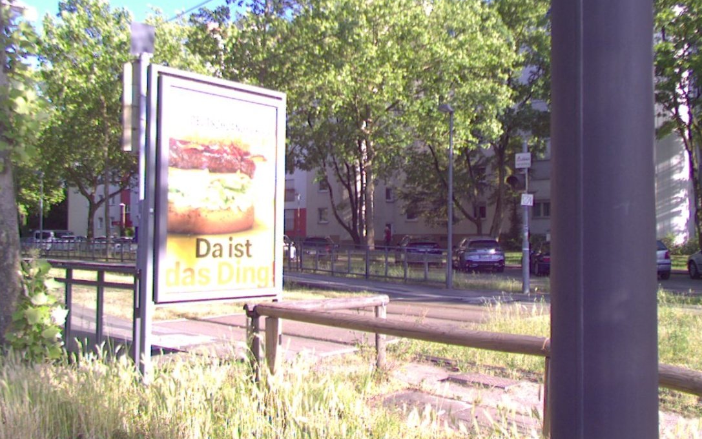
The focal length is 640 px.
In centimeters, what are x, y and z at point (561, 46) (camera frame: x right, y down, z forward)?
(68, -54, 208)

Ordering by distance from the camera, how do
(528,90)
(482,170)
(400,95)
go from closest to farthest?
(400,95) → (528,90) → (482,170)

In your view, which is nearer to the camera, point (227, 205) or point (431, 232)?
point (227, 205)

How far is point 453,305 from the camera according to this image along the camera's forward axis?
43.4 feet

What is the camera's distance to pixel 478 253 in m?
25.7

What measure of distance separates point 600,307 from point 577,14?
10395 millimetres

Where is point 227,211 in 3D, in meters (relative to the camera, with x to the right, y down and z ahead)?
(-1.12, -0.07, 5.84)

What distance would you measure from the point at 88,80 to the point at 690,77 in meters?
29.1

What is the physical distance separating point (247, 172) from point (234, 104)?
2.02ft

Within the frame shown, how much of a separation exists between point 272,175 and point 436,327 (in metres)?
4.50

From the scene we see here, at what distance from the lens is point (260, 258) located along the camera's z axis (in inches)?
240

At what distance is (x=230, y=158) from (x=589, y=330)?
5.43m

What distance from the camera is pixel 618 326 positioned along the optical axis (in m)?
9.49

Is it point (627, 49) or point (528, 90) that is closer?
point (627, 49)

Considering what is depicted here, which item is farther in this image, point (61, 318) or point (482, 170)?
point (482, 170)

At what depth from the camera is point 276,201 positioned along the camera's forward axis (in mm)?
6247

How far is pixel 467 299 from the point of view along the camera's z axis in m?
14.3

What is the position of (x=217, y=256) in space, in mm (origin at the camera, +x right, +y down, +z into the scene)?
(-1170, 316, 5679)

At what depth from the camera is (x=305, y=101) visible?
2871cm

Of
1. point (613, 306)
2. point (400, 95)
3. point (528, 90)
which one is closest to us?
point (613, 306)

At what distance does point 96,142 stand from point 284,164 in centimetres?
3503

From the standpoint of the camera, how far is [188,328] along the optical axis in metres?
9.62

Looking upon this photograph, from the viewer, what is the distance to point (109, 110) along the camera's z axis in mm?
35340
